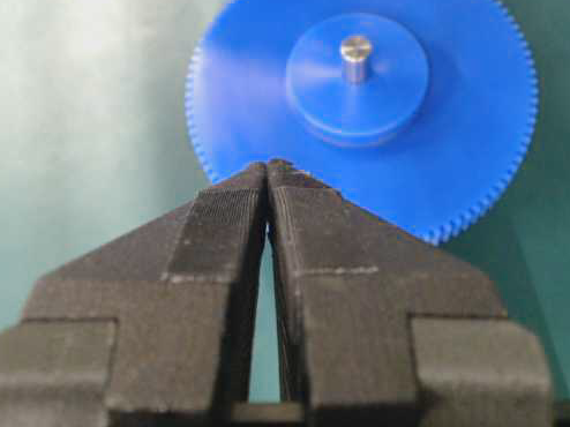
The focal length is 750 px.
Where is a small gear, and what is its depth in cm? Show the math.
Pixel: (418, 130)
Opposite edges: (204, 37), (533, 128)
Apparent size = √((533 - 204)² + (128 - 37)²) = 341 px
Real size ≈ 14.3 cm
Depth = focal length · real size / apparent size = 750 · 14.3 / 341 = 31.5 cm
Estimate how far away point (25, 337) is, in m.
0.07
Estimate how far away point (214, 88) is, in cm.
31.7
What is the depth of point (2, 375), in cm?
7.0
